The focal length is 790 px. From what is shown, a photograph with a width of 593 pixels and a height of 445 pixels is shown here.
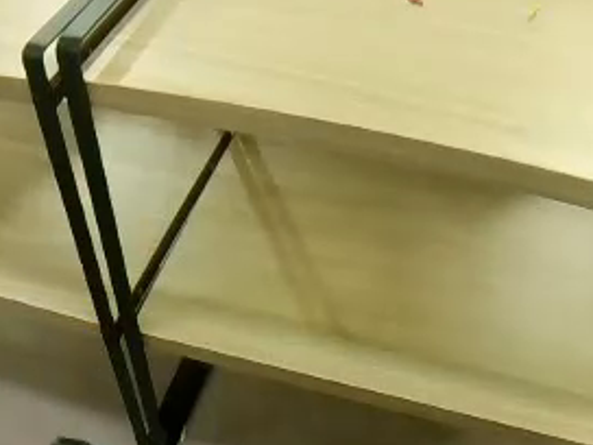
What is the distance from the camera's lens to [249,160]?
574 mm

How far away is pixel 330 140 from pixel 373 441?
33.9cm

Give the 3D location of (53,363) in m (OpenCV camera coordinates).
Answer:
(-0.205, 0.115, 0.636)

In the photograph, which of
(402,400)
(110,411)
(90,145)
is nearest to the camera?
(90,145)

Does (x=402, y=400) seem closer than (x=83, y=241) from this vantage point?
No

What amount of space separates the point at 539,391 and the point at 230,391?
0.887ft

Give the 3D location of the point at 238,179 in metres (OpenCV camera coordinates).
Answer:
(-0.041, -0.031, 0.559)

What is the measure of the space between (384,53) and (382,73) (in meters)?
0.015

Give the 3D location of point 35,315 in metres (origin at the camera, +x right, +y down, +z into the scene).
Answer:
(-0.166, 0.056, 0.483)

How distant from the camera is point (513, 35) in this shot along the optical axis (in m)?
0.366

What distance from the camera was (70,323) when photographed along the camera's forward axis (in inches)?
18.71

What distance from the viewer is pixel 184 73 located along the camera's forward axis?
0.337 m

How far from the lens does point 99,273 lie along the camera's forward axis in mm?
422

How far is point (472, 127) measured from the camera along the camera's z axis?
316mm

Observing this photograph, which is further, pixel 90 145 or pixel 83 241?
pixel 83 241

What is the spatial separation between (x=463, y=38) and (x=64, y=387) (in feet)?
1.423

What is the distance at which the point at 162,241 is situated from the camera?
0.515 meters

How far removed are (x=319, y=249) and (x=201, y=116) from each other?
19.8cm

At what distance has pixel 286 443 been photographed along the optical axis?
588mm

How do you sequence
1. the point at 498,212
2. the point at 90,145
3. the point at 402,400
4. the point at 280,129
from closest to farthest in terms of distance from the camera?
the point at 280,129
the point at 90,145
the point at 402,400
the point at 498,212

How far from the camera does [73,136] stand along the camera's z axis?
368 mm

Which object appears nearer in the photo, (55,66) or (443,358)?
(55,66)

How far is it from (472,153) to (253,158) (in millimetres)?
290
